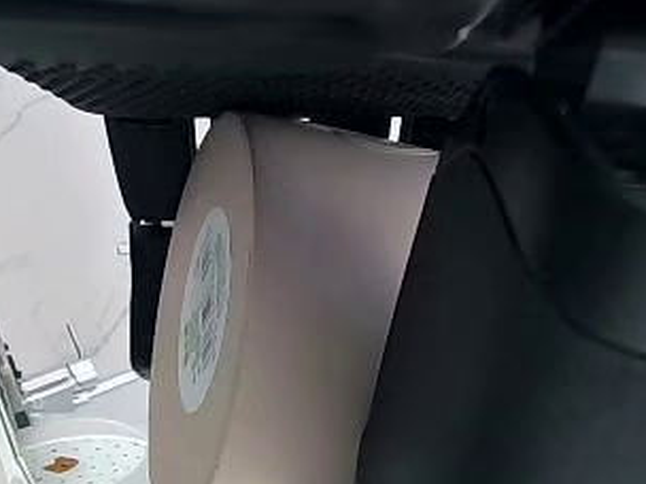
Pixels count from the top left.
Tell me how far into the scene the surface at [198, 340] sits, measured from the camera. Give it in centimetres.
Approx. 9.4 centimetres
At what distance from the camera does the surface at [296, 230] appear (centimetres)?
Approx. 8.2 centimetres
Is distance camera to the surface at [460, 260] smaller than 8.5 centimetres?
Yes
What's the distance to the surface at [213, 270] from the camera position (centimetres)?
Approx. 9.1 centimetres
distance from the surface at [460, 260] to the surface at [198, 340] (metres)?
Approx. 0.046 metres
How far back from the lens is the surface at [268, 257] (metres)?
Approx. 0.080 metres
